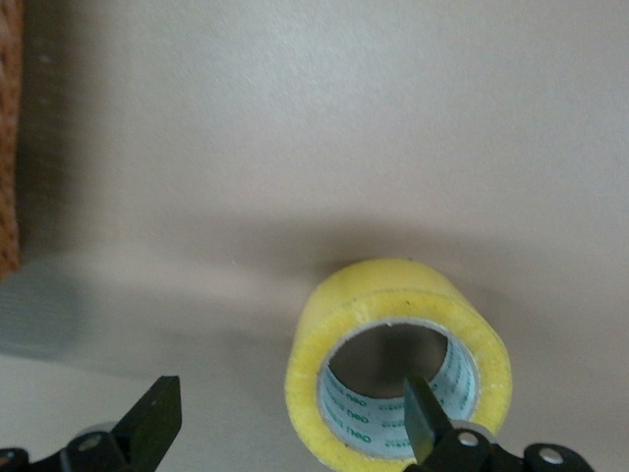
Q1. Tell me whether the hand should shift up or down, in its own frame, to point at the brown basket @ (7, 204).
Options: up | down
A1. up

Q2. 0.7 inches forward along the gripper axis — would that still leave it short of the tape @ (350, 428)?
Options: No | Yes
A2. Yes

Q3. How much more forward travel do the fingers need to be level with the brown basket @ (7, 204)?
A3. 1 inch.

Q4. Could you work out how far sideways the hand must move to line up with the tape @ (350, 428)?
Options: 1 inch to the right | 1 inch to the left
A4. 1 inch to the right

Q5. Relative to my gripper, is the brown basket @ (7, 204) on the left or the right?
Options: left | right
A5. left

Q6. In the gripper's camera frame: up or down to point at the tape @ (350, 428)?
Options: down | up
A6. down

